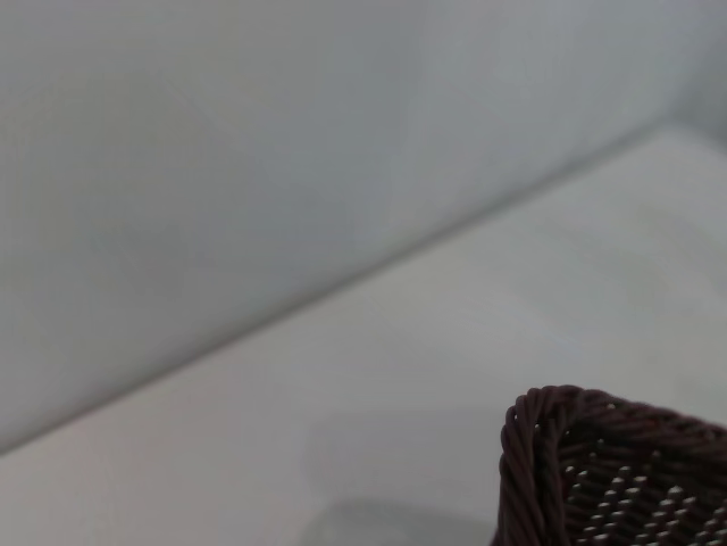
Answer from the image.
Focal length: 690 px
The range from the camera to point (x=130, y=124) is 0.271 metres.
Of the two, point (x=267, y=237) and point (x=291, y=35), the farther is point (x=267, y=237).
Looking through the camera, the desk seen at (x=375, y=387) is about 0.397 metres away.
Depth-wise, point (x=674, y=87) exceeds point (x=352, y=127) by 0.273 metres.
